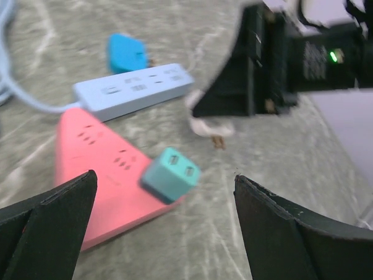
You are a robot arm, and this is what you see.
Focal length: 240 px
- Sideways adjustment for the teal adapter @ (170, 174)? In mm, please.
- 2 millimeters right
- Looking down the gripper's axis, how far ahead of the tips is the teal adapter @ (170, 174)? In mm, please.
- 39 millimeters
